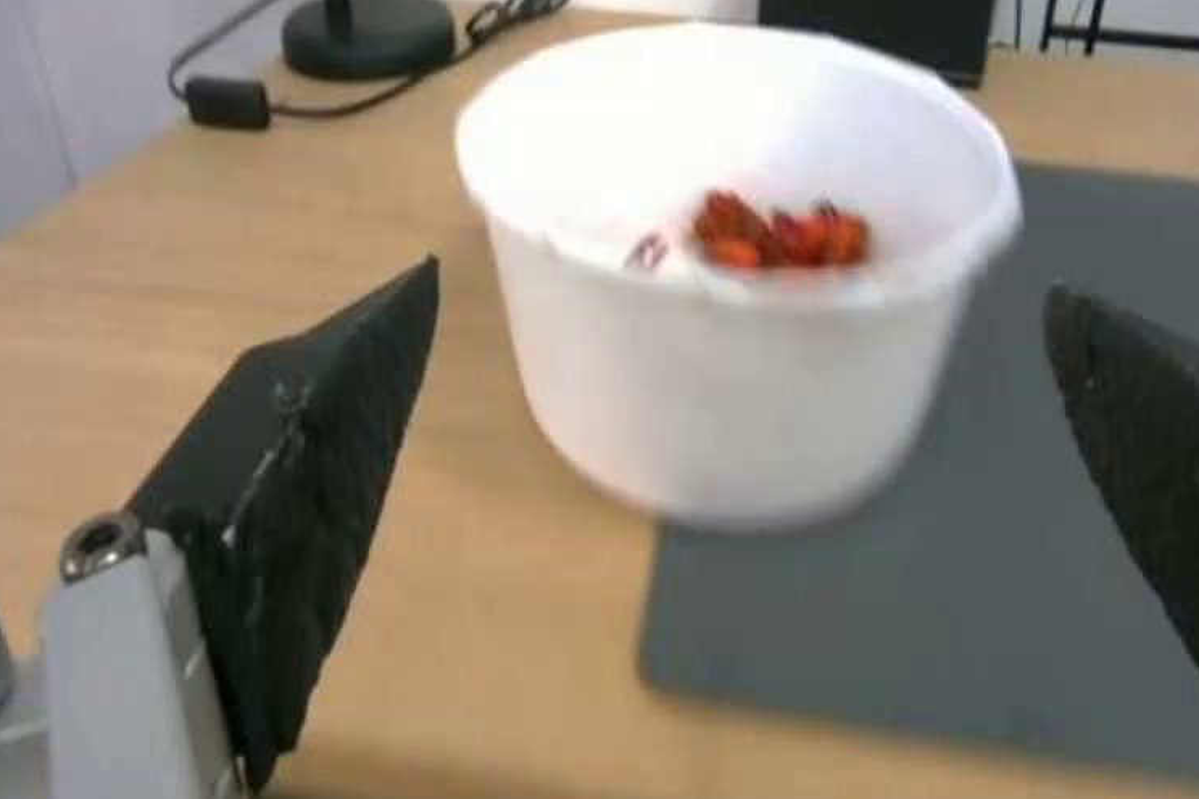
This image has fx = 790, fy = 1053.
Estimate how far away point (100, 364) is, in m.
0.376
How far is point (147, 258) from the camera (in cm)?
44.5
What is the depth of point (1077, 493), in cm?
32.9
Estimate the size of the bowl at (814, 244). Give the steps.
Physical size ≈ 20.4 cm
Opposite edges: (511, 333), (1015, 187)
Size in the image = sqrt((1015 - 511)^2 + (333 - 187)^2) = 525 px
